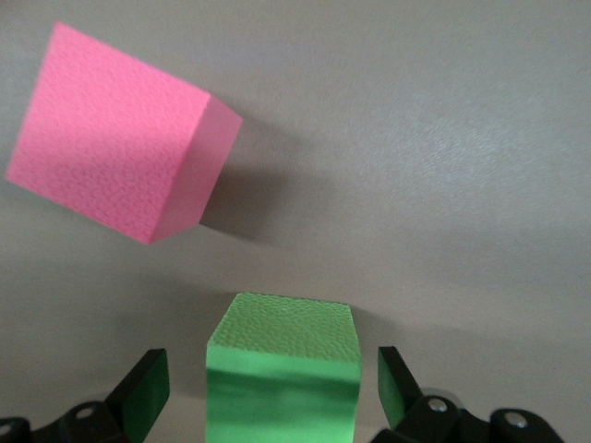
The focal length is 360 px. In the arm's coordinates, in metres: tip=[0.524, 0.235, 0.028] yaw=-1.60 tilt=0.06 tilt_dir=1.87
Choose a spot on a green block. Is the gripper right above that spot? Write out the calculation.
Green block: pixel (282, 370)
Where the gripper would land: (274, 352)
Offset right in the image ~ 0.007 m
Offset up in the image ~ 0.010 m, after correcting for the viewing angle (in raw pixels, the point is below the landing spot)
Image right, in the arm's axes = (cos(yaw), sin(yaw)) = (cos(-1.60), sin(-1.60)) = (-0.029, -1.000)
Image up, in the arm's axes = (-sin(yaw), cos(yaw)) = (1.000, -0.029)
Move = offset right * image right + offset up * image up = 0.007 * (-0.029, -1.000) + 0.010 * (1.000, -0.029) = (0.010, -0.007) m
Goal = tip + move = (0.524, 0.235) + (0.010, -0.007) = (0.534, 0.228) m
Length of the move = sqrt(0.010**2 + (-0.007)**2) = 0.012 m
Lined up (within 0.02 m)? 0.012 < 0.02, so yes
